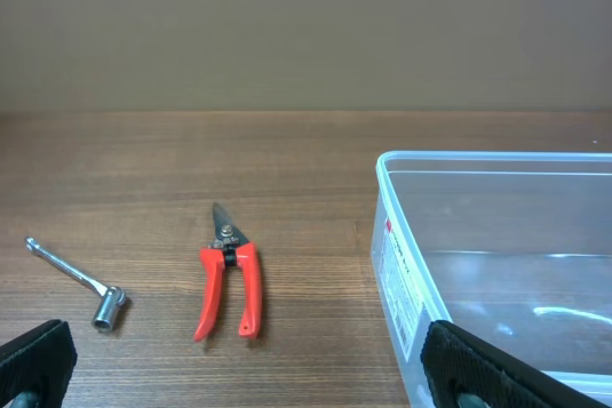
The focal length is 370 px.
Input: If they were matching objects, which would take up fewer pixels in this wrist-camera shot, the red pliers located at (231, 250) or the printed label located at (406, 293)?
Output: the red pliers
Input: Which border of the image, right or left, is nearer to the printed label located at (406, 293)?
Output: right
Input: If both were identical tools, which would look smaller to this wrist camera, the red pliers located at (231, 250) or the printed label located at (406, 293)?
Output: the red pliers
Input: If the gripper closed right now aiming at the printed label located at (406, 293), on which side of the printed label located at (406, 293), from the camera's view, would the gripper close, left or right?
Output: left
